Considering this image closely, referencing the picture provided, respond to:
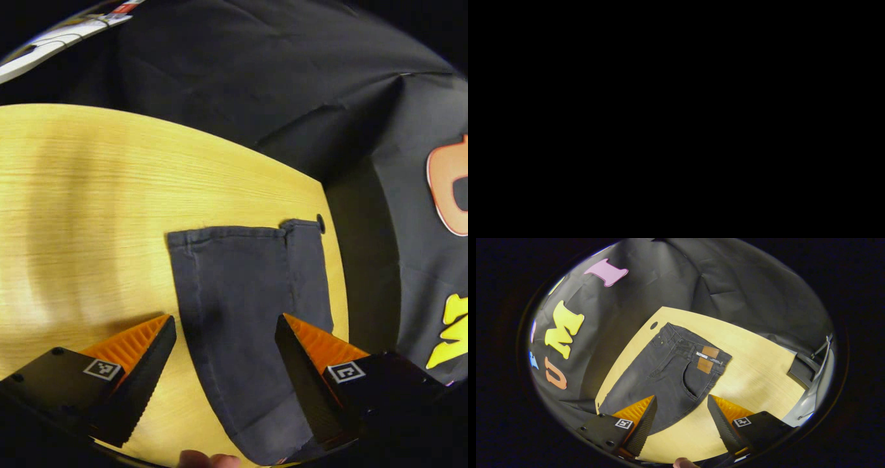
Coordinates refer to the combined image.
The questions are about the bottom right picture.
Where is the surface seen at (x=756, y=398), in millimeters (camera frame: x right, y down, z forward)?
(129, 83, 128)

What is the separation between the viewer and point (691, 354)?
235 mm

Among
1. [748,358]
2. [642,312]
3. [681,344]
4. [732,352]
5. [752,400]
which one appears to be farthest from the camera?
[642,312]

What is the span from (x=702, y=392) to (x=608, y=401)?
1.841ft

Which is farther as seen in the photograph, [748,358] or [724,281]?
[724,281]

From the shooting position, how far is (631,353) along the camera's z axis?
0.535 metres

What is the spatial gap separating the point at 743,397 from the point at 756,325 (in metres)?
0.967

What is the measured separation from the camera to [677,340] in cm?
28.7

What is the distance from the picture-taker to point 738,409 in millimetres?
88

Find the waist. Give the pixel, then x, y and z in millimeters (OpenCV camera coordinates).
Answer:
[696, 350], at (35, -15, 229)

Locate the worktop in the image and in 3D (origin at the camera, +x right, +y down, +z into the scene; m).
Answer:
(757,372), at (0.139, 0.035, 0.149)

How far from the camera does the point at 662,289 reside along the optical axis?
52.9cm

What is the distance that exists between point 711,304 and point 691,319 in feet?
1.928

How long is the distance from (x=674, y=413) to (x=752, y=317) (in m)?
1.001

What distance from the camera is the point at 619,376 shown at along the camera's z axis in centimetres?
51.5

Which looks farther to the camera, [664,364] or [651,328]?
[651,328]

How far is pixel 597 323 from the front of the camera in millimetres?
424

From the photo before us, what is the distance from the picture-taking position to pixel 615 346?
1.937 ft

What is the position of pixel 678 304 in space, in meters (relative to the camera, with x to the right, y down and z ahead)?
(-0.021, -0.398, 0.625)

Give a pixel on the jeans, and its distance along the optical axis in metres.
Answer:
(664, 375), 0.254 metres
